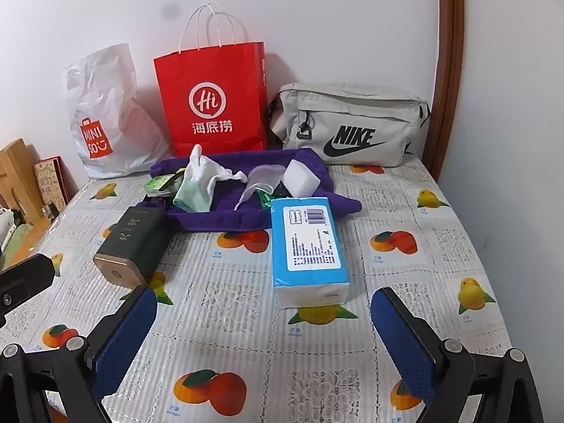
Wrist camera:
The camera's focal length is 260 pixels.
How wide must the gripper open to fit around the blue box at pixel (310, 271)? Report lengths in mm. Answer: 87 mm.
how far between the purple towel at pixel (250, 217) and the pale grey Nike bag at pixel (350, 124)
Report lengths in mm. Answer: 307 mm.
I'd like to know which is nearer the camera: the purple towel at pixel (250, 217) or the blue box at pixel (310, 271). Answer: The blue box.
